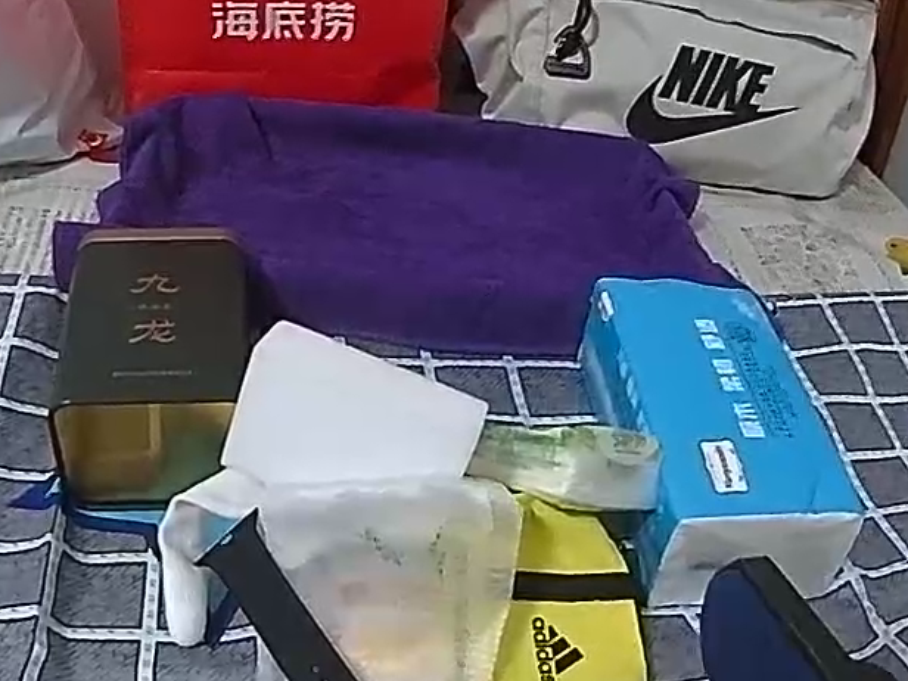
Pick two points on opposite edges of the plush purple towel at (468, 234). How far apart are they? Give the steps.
Real span ≈ 35.0 cm
Endpoints: (108, 188), (722, 268)
Apparent span = √((722 − 108)² + (268 − 188)²) = 619 px
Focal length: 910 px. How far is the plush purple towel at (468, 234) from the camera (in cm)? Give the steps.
Depth = focal length × real span ÷ apparent span = 910 × 35.0 ÷ 619 = 51.5 cm
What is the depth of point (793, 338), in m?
0.476
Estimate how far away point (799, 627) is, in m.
0.085
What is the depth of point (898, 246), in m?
0.592
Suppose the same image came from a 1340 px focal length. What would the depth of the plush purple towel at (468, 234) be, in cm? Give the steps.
Depth = focal length × real span ÷ apparent span = 1340 × 35.0 ÷ 619 = 75.8 cm
